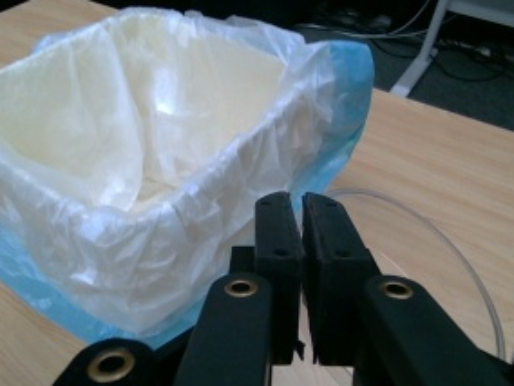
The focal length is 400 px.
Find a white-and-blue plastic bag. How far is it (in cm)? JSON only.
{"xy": [109, 151], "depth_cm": 29.7}
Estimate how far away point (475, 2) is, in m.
1.494
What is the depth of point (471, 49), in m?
1.818
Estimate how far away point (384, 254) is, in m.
0.322
